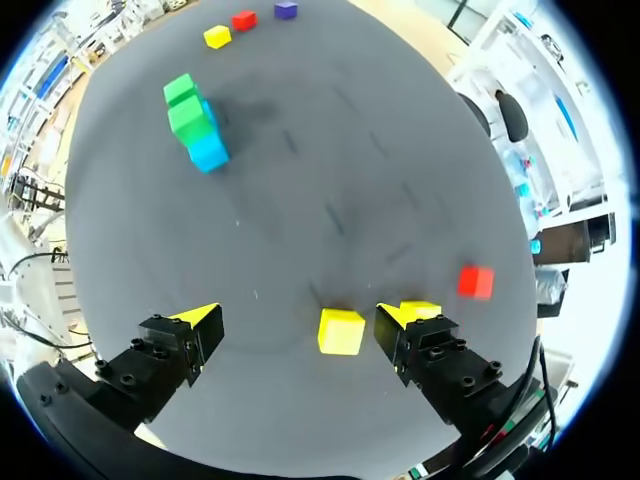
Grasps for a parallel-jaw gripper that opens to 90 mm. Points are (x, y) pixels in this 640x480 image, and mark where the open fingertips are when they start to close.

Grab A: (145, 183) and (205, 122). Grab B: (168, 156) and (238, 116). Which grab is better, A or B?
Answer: B

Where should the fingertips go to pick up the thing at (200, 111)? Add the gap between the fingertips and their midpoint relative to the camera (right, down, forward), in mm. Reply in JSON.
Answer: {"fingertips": [[176, 149], [227, 120]], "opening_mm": 55, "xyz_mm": [-97, -90, 161]}

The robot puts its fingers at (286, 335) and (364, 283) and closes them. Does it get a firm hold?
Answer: No

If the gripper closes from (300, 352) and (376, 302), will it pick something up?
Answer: Yes

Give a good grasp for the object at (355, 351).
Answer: [[307, 324], [366, 330]]

